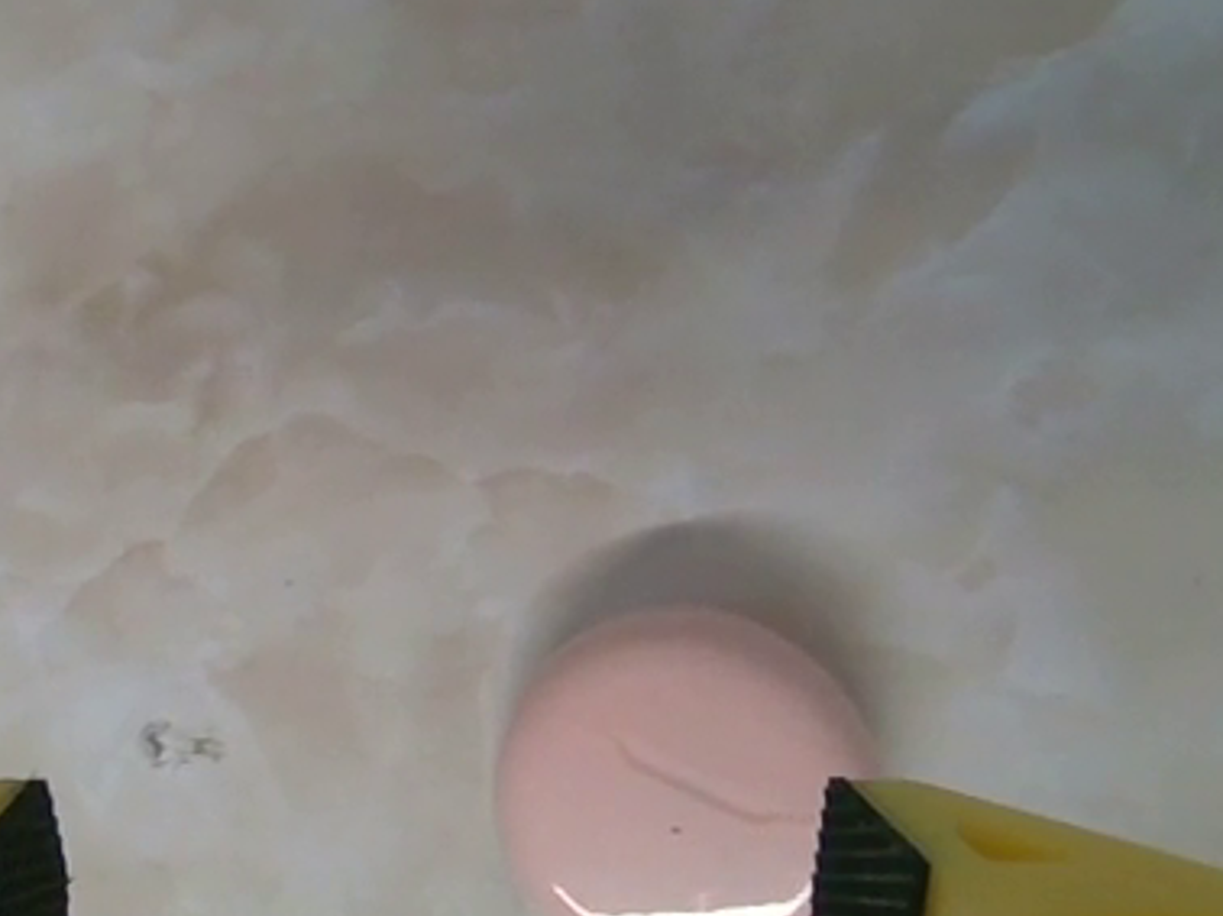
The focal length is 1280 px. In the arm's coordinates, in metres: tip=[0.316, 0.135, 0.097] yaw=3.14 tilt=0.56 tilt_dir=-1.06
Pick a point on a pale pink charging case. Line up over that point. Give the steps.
Pale pink charging case: at (674, 746)
Going straight down, the gripper lands at: (603, 661)
Gap right in the image: about 0.009 m
Gap up in the image: about -0.009 m
Image right, in the arm's axes = (cos(yaw), sin(yaw)) = (cos(3.14), sin(3.14)) = (-1.000, 0.002)
Image up, in the arm's axes = (-sin(yaw), cos(yaw)) = (-0.002, -1.000)
Move = gap right * image right + gap up * image up = 0.009 * (-1.000, 0.002) + (-0.009) * (-0.002, -1.000) = (-0.009, 0.009) m
Target = tip + move = (0.316, 0.135) + (-0.009, 0.009) = (0.307, 0.144) m
Distance to move = sqrt((-0.009)^2 + 0.009^2) = 0.013 m
Lined up before moving (within 0.02 m)? 0.013 < 0.02, so yes
